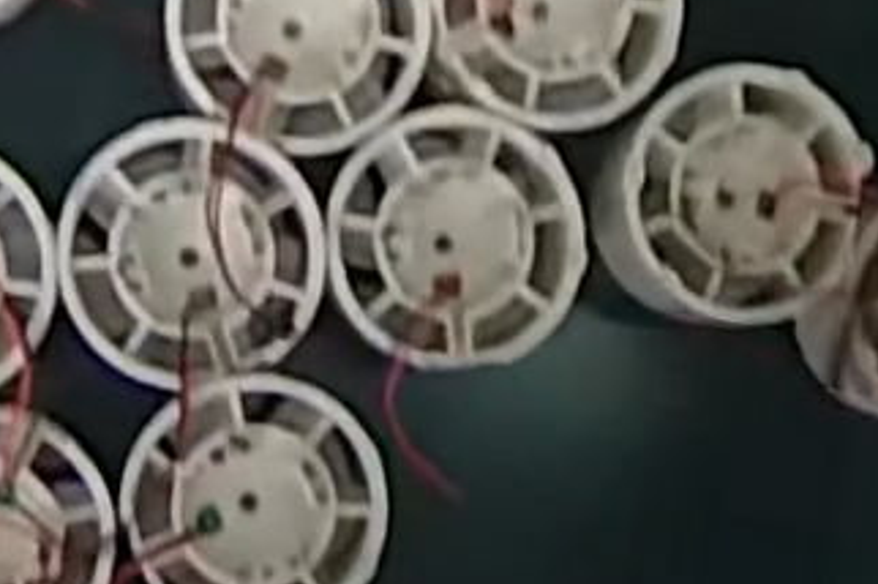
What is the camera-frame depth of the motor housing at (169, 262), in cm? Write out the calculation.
Opposite edges: (173, 116), (173, 390)
Physical span parallel to the image plane: about 5.5 cm
Span in the image = 390 - 116 = 274 px
Focal length: about 1730 px
Depth = focal length * physical span / span in the image = 1730 * 5.5 / 274 = 34.7 cm
